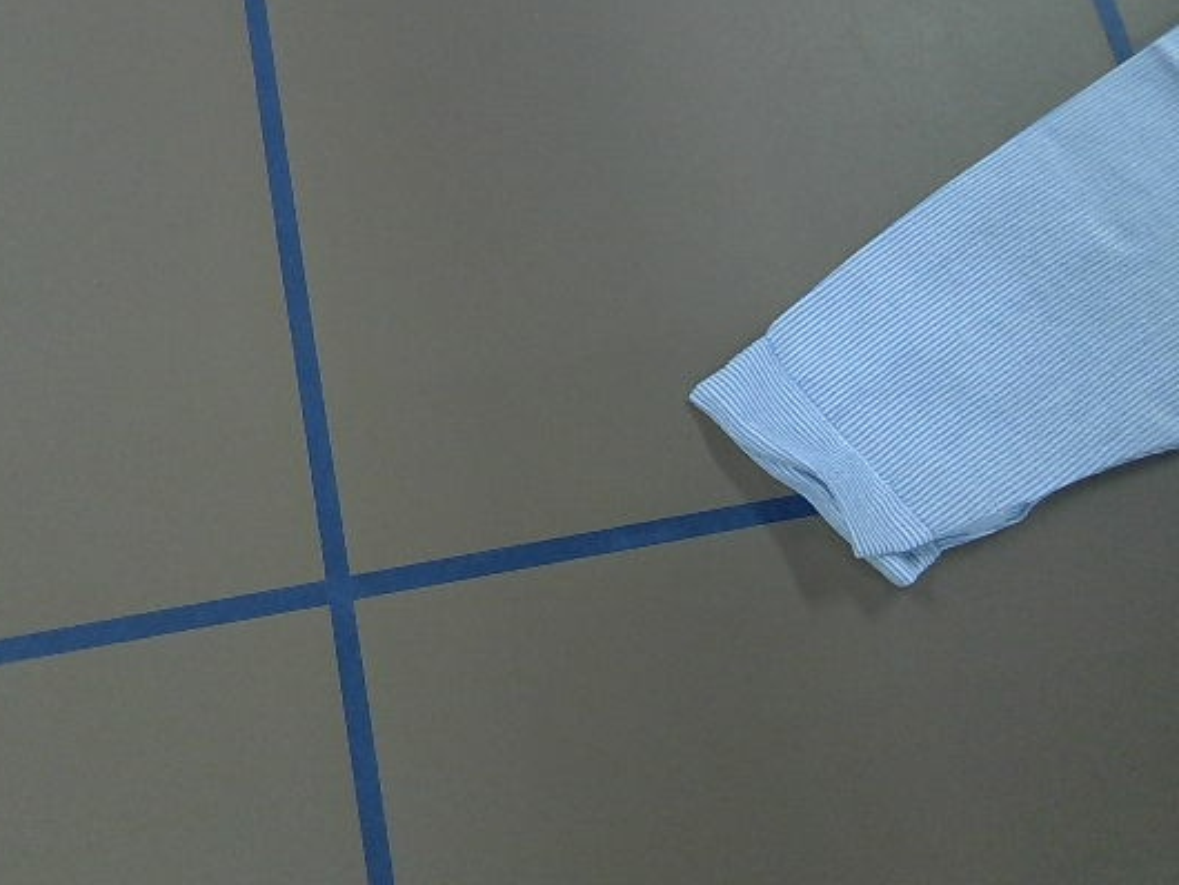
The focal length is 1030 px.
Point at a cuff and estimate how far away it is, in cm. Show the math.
Position in the image: (757, 401)
Edges: (726, 366), (909, 584)
Size in the image = sqrt((909 - 726)**2 + (584 - 366)**2) = 285 px
Physical size ~ 11.2 cm
Distance from the camera = focal length * physical size / size in the image = 1030 * 11.2 / 285 = 40.5 cm
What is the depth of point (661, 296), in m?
0.455
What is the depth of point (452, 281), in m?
0.456
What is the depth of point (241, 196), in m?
0.465
